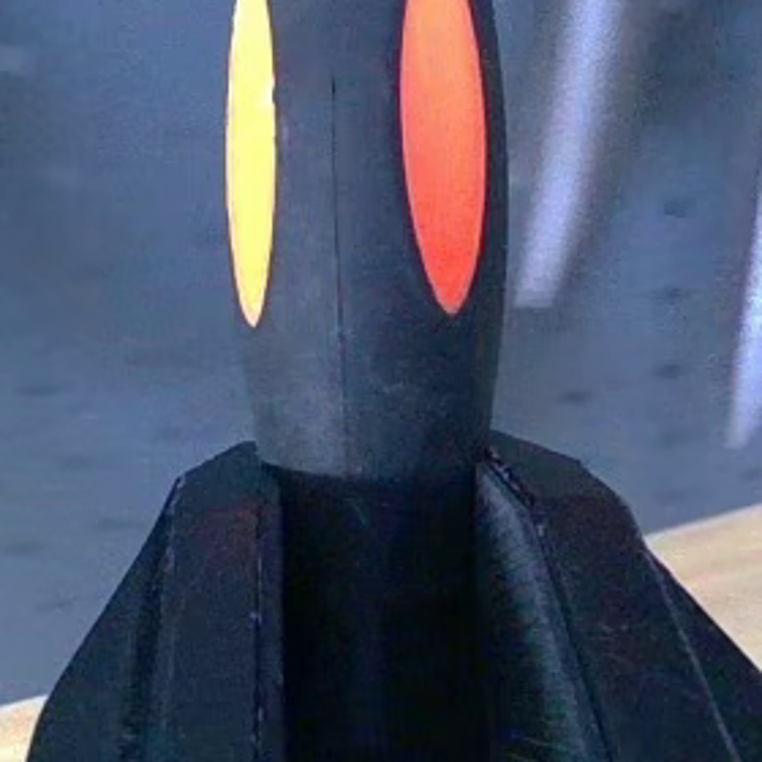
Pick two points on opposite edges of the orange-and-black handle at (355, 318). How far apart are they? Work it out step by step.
True size ≈ 2.1 cm
Opposite edges: (243, 318), (499, 318)
Apparent size = 499 − 243 = 256 px
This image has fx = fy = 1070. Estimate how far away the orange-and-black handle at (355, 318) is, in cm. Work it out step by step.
Depth = focal length × true size / apparent size = 1070 × 2.1 / 256 = 8.8 cm
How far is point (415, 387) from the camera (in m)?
0.084
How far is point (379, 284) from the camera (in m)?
0.083
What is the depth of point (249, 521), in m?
0.079
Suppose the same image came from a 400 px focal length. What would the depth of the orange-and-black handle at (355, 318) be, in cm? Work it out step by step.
Depth = focal length × true size / apparent size = 400 × 2.1 / 256 = 3.3 cm
